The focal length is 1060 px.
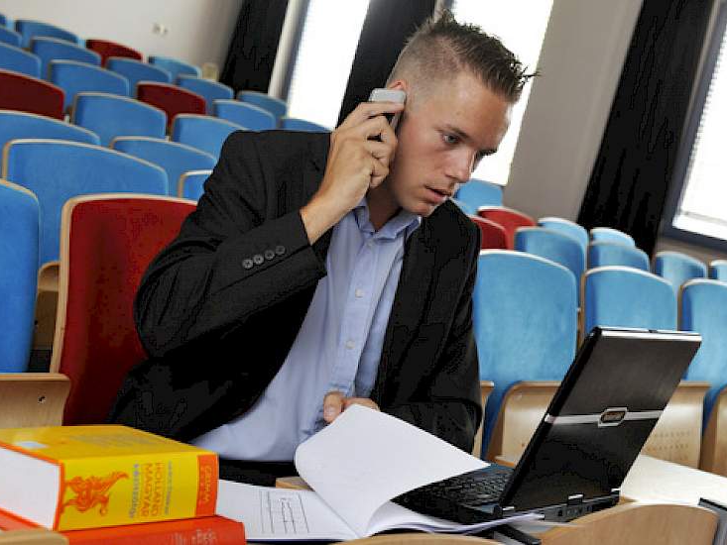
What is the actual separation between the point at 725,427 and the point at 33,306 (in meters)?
2.66

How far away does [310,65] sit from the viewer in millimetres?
13226

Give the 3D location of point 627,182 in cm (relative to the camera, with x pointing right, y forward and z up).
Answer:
(234, 942, 80)

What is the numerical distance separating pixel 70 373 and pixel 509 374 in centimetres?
152

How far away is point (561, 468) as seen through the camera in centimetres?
162

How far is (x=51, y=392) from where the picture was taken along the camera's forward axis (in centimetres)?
190

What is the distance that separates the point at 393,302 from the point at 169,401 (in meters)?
0.50

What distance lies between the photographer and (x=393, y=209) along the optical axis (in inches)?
83.6

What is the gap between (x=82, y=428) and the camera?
52.4 inches

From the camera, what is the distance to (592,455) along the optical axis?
1.69m

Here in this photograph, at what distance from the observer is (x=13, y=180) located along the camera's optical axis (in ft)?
10.5

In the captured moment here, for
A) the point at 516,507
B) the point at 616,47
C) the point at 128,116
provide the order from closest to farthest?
the point at 516,507, the point at 128,116, the point at 616,47

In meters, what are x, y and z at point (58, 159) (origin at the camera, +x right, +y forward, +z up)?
(-0.95, 3.30, 0.35)

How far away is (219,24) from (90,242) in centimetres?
1160

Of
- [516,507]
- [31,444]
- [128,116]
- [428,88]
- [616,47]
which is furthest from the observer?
[616,47]

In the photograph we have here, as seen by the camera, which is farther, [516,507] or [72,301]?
[72,301]

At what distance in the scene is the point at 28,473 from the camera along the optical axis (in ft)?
3.67

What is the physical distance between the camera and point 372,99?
1.96 metres

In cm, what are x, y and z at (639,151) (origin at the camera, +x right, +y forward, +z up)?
(243, 939, 107)

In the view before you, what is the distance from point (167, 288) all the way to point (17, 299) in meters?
0.54

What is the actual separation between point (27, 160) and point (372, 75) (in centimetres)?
733

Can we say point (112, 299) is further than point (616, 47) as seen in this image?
No

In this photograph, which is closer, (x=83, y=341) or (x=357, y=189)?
(x=357, y=189)
